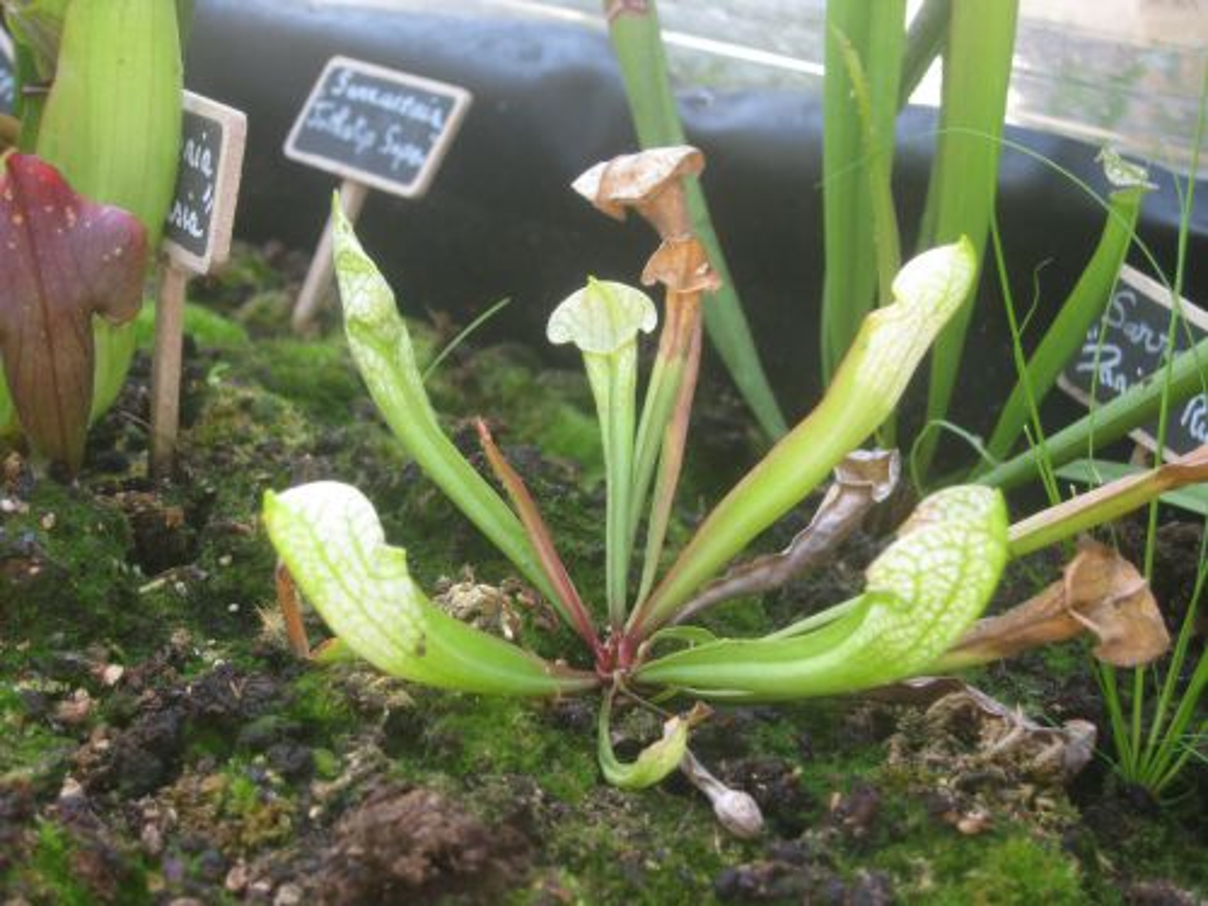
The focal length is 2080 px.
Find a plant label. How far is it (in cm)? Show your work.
Location: (194, 247)
Edges: (155, 474), (218, 107)
Apparent size = √((218 − 155)² + (474 − 107)²) = 372 px
Real size ≈ 11.5 cm
Distance from the camera = focal length × real size / apparent size = 2080 × 11.5 / 372 = 64.3 cm
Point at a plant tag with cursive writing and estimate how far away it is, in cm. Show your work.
Location: (378, 126)
Edges: (295, 122), (455, 129)
Apparent size = √((455 − 295)² + (129 − 122)²) = 160 px
Real size ≈ 6.3 cm
Distance from the camera = focal length × real size / apparent size = 2080 × 6.3 / 160 = 81.9 cm
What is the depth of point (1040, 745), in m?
0.567
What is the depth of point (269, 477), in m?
0.684
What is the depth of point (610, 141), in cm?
84.1
